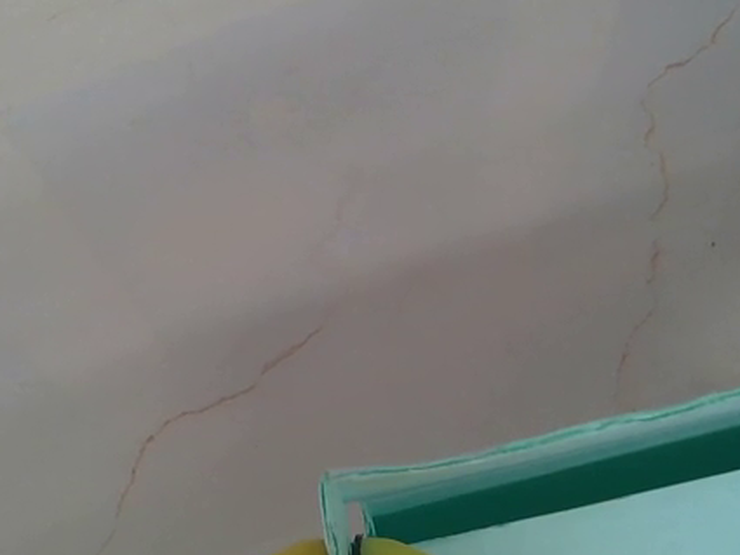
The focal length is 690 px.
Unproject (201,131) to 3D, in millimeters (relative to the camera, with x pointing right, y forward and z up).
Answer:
(-71, 290, 61)

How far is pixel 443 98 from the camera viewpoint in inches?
11.57

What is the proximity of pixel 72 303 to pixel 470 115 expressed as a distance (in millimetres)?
174

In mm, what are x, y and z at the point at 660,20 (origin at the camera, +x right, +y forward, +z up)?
(127, 313, 113)

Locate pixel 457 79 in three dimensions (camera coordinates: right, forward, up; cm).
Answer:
(3.7, 29.9, 8.4)

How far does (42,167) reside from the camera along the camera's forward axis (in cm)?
28.4

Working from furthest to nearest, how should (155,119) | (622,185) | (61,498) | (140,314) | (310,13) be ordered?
(310,13) → (155,119) → (622,185) → (140,314) → (61,498)

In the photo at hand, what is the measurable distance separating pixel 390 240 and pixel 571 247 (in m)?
0.07

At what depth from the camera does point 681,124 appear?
11.10 inches

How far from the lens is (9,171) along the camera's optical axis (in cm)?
28.3

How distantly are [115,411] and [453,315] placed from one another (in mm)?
121

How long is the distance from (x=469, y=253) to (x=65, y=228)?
157 mm

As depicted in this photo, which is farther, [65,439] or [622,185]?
[622,185]

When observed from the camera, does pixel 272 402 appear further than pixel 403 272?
No

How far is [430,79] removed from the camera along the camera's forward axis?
0.984 feet

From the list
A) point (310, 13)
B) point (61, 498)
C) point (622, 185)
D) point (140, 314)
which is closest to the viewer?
point (61, 498)

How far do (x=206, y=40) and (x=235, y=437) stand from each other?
0.19 m

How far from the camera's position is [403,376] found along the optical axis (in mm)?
230

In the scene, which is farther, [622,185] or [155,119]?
[155,119]

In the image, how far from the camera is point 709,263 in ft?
0.81

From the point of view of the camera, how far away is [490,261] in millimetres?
252

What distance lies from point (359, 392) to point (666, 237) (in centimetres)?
12.6

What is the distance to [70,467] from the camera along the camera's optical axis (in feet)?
0.71
